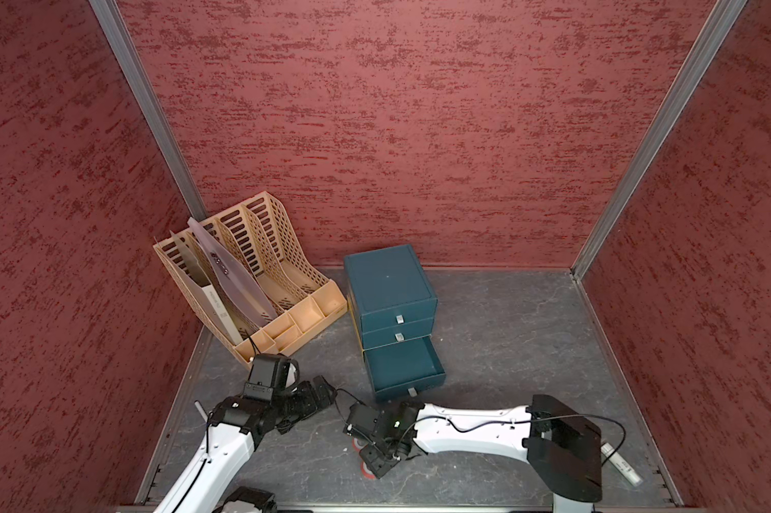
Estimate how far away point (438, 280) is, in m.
1.221
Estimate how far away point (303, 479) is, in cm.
82.2
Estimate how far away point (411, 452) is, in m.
0.598
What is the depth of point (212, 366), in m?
1.010
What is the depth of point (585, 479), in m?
0.456
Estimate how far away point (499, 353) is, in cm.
104.0
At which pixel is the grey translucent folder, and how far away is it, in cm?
(258, 307), 113.2 cm
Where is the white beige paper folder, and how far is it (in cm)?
(222, 309), 83.1 cm
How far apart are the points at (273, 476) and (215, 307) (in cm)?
40.0
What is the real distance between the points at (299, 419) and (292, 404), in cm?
4.7
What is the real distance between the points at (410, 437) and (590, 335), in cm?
76.8
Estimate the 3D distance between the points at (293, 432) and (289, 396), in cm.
22.8
